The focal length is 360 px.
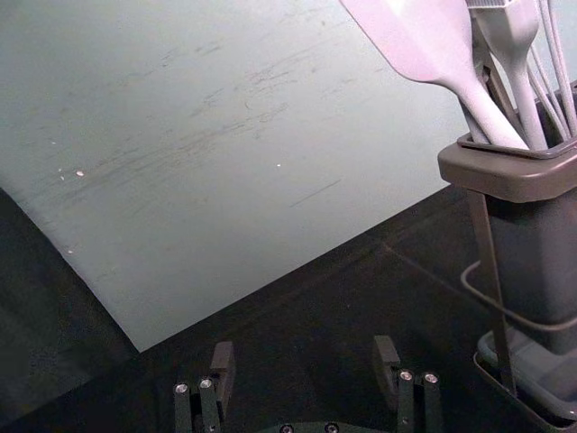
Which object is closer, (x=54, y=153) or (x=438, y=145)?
(x=54, y=153)

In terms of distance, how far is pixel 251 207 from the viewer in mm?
701

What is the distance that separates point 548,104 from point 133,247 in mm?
644

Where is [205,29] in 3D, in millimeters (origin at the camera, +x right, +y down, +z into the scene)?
(-142, -304, 591)

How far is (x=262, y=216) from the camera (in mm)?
714

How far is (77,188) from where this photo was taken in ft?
1.95

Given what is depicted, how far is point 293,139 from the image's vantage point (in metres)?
0.69

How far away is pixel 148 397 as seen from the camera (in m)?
0.35

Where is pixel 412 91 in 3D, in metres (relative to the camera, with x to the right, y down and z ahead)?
(0.258, -0.252, 0.747)

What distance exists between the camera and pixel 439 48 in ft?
0.49

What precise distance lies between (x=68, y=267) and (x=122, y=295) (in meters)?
0.11

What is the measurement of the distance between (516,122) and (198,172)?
55.4 centimetres

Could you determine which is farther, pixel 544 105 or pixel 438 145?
pixel 438 145

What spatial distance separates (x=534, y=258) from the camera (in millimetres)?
179

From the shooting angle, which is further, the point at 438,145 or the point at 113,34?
the point at 438,145

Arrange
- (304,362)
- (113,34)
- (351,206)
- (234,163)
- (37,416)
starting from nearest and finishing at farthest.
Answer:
1. (304,362)
2. (37,416)
3. (113,34)
4. (234,163)
5. (351,206)

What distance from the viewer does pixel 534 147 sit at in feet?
0.57

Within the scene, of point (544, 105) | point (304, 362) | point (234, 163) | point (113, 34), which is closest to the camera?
point (544, 105)

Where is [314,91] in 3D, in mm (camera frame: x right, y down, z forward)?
(46, -229, 679)

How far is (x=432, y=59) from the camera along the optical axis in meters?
0.15

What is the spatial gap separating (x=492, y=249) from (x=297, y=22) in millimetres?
578

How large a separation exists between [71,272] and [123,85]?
328mm

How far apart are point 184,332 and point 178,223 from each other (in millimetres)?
278
